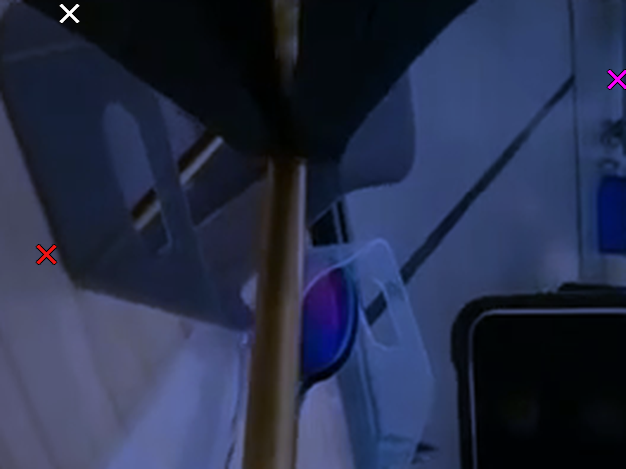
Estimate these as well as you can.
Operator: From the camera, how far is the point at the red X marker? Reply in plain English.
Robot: Roughly 0.31 meters.
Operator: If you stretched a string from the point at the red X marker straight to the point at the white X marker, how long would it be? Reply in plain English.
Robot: It comes to 0.26 meters.
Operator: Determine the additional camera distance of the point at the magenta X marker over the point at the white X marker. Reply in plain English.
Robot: Just about 4.68 meters.
